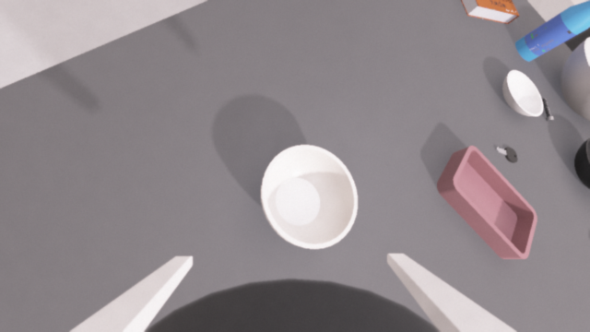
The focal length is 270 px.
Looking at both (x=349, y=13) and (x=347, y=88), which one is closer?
(x=347, y=88)

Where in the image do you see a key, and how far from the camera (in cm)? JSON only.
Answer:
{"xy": [508, 154], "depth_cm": 37.0}

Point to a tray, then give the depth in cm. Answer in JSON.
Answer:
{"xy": [489, 201], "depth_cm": 32.5}

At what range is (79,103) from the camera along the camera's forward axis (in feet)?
0.636

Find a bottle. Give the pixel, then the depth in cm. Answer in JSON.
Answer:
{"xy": [555, 31], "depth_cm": 43.7}

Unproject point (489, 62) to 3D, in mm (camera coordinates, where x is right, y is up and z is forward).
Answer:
(318, 169, 435)

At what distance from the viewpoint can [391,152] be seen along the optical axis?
0.293 meters

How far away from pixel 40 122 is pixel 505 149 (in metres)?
0.505

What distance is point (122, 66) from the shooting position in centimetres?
21.3

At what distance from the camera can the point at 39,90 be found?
0.187m

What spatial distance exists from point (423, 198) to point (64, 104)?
330mm

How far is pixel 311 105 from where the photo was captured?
0.891 feet

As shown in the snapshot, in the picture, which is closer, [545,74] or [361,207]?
[361,207]

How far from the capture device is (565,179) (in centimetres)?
41.2

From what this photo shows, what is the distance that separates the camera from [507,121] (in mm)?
400

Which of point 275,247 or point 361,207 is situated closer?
point 275,247

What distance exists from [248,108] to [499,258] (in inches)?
12.79

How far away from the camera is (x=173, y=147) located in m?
0.209

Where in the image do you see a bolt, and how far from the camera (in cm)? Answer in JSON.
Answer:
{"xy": [547, 111], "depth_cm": 44.6}

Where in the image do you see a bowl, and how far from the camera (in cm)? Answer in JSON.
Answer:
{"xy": [309, 196], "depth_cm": 23.5}

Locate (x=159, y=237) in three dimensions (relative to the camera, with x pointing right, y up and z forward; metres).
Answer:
(-0.095, -0.050, 0.187)

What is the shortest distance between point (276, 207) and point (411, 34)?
1.063ft
